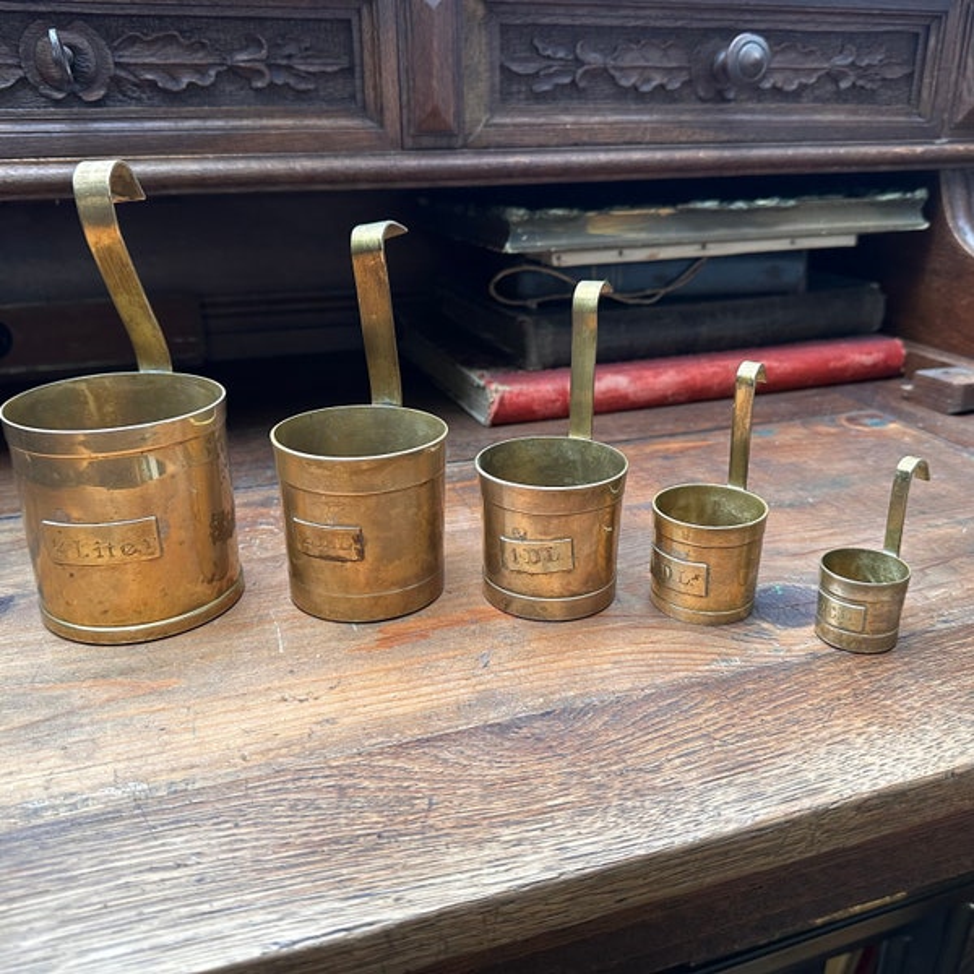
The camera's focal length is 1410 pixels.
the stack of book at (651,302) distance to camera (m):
0.831
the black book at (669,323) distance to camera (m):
0.832
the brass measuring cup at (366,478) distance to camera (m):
0.571
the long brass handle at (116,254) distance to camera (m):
0.582
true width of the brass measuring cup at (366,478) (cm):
6.9
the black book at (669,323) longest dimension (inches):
10.2
